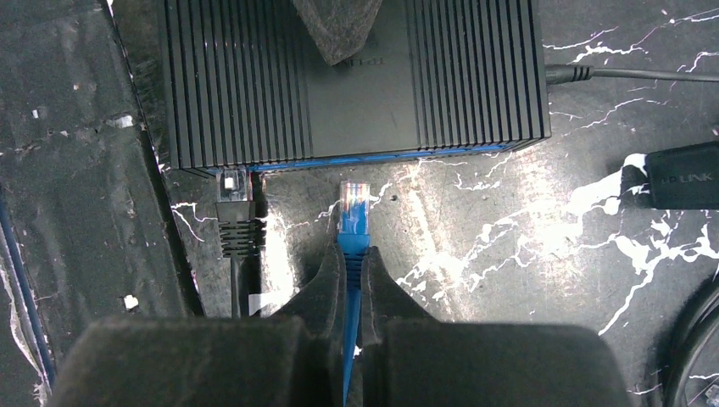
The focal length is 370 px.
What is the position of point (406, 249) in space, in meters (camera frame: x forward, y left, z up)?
(0.160, -0.020, -0.018)

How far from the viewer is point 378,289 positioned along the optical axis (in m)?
0.10

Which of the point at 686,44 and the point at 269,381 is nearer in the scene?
the point at 269,381

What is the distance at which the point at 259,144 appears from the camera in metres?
0.13

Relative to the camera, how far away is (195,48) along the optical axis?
0.13m

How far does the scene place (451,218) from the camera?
0.16m

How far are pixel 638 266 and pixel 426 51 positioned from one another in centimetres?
13.5

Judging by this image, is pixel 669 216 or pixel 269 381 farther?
pixel 669 216

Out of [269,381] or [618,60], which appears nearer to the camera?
[269,381]

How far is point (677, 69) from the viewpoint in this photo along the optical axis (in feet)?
0.55

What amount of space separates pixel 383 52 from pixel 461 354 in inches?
4.83

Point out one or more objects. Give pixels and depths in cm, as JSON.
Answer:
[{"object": "black plug", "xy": [236, 217], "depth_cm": 14.0}, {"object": "thin black lead", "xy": [594, 74], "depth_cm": 16.2}]

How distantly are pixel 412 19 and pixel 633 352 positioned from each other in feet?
0.57

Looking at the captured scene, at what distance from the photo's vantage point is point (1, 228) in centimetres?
15.1

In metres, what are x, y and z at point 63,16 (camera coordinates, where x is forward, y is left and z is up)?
(0.156, 0.127, 0.082)

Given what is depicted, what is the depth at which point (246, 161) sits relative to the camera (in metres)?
0.13

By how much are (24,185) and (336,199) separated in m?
0.13

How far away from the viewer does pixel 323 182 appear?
158mm
